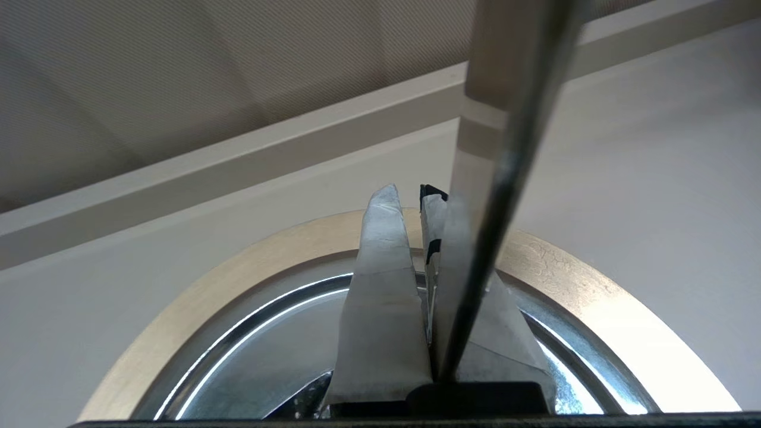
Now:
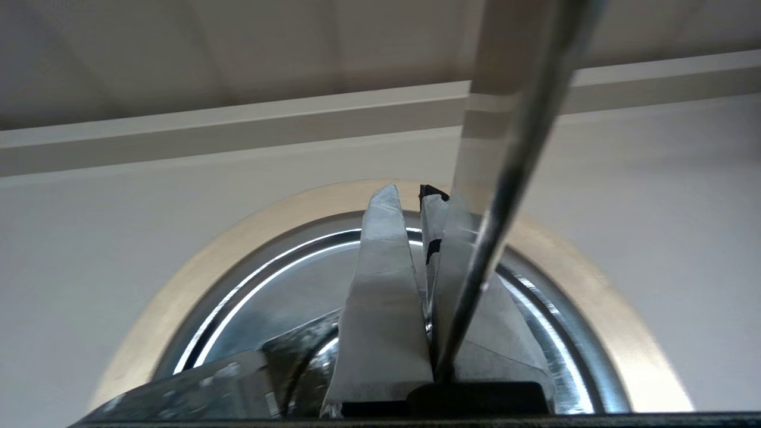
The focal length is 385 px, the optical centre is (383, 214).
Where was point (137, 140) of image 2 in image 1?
[32, 233]
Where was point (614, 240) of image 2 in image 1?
[608, 230]
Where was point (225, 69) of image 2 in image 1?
[118, 128]
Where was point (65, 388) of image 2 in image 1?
out of view
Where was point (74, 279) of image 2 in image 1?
out of view
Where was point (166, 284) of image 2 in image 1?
[89, 404]
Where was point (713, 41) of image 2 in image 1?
out of view
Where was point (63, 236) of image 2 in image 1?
out of view
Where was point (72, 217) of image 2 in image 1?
out of view
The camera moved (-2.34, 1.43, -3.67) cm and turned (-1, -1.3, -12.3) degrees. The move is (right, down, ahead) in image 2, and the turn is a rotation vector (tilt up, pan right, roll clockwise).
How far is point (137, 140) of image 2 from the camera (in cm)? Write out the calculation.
Match in image 1: (32, 233)
Lens distortion: small
With the camera's turn undone = (32, 233) rotated by (1, 1.3, 12.3) degrees = (52, 153)
Shift in x = 52 - 137 = -85 px
Pixels from centre = 52 - 383 = -331 px
Depth = (focal length · move right - pixels from centre · move ahead) / shift = (385 · (-2.34) - (-331) · (-3.67)) / (-85) = (-900.9 - 1214.77) / (-85) = -2115.67 / (-85) = 24.9 cm
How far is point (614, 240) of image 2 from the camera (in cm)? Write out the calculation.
Match in image 1: (608, 230)
Lens distortion: small
With the camera's turn undone = (608, 230) rotated by (1, 1.3, 12.3) degrees = (611, 273)
Shift in y = 273 - 240 = 33 px
Pixels from centre = 273 - 214 = 59 px
Depth = (focal length · move down - pixels from centre · move ahead) / shift = (385 · 1.43 - 59 · (-3.67)) / 33 = (550.55 - (-216.53)) / 33 = 767.08 / 33 = 23.2 cm
